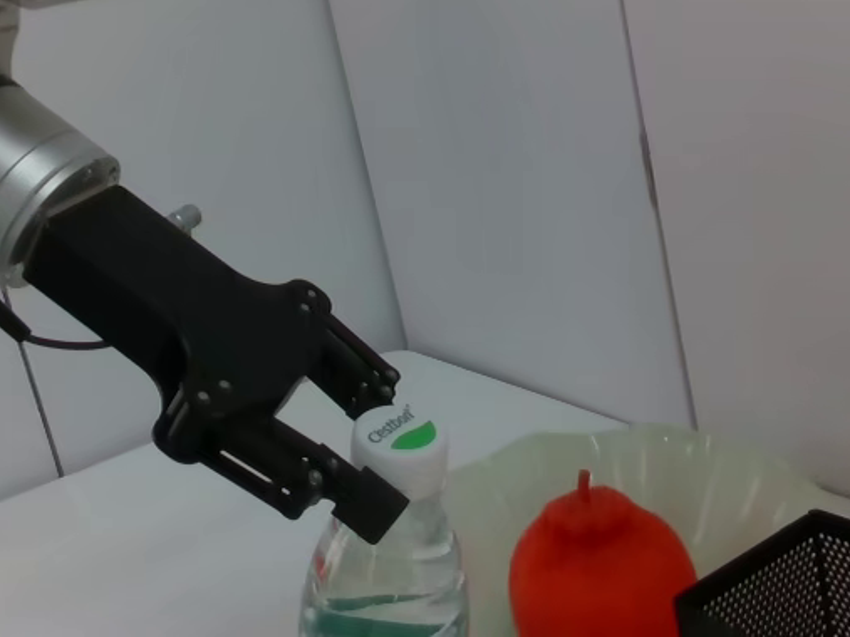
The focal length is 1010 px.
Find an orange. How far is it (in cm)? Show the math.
Location: (599, 562)
Endpoints: (513, 553), (686, 553)
Span in the image = 686 − 513 = 173 px
Real span ≈ 7.9 cm
Distance from the camera = focal length × real span ÷ span in the image = 1010 × 7.9 ÷ 173 = 46.1 cm
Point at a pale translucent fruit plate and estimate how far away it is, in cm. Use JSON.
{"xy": [696, 476], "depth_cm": 54.6}
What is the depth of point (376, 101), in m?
0.901
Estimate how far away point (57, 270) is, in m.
0.338
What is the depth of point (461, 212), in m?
0.829
